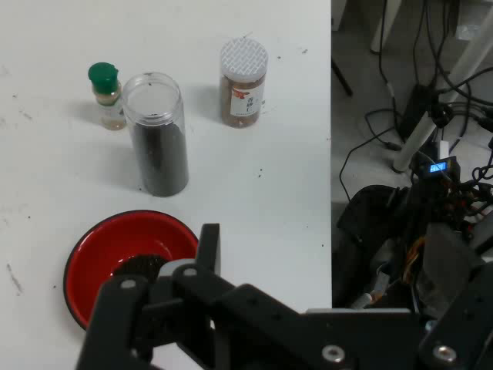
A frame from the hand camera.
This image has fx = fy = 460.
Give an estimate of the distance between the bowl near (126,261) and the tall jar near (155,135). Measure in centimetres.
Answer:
Around 17.2 centimetres.
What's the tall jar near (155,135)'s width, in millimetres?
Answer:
Around 60 millimetres.
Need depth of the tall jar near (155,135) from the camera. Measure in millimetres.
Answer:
Around 511 millimetres.
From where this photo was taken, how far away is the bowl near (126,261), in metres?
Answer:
Around 0.579 metres.
